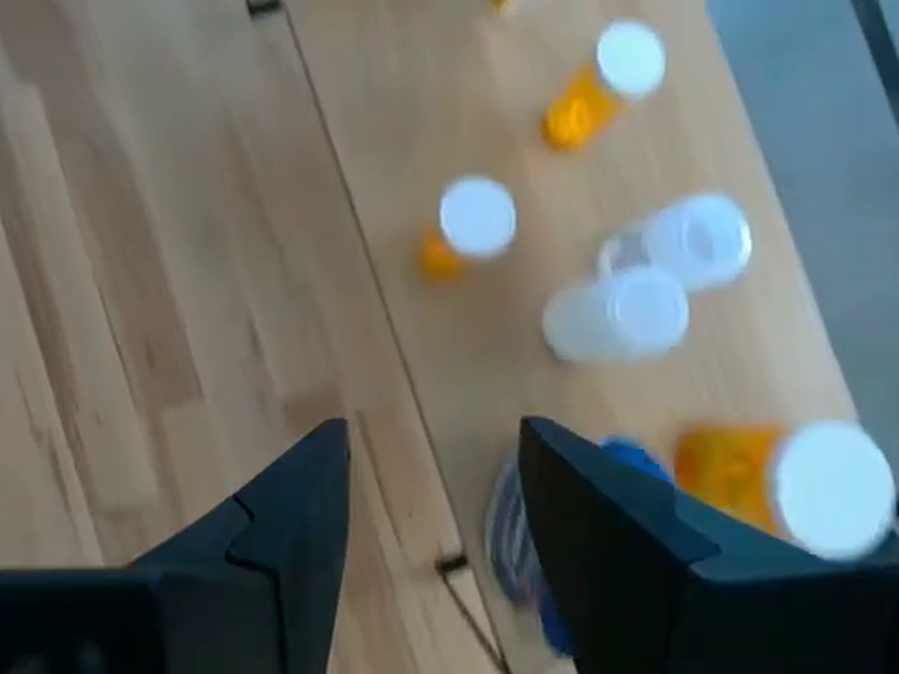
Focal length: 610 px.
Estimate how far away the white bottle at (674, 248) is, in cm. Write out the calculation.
Physical size ≈ 3.3 cm
Edge pixels: (658, 214), (695, 290)
Apparent size = √((695 − 658)² + (290 − 214)²) = 85 px
Depth = focal length × physical size / apparent size = 610 × 3.3 / 85 = 23.7 cm
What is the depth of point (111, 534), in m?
0.375
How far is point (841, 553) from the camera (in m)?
0.204
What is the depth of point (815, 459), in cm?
20.5
